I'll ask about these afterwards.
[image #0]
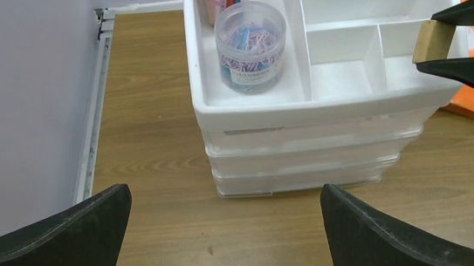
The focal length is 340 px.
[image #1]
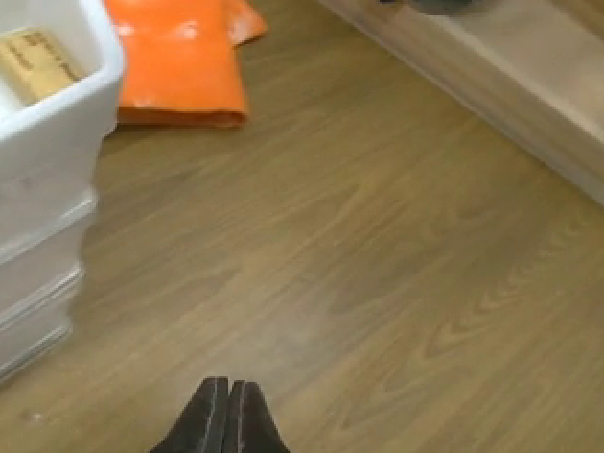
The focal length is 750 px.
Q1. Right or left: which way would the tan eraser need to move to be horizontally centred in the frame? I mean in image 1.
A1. Right

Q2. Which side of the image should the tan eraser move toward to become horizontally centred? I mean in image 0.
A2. Left

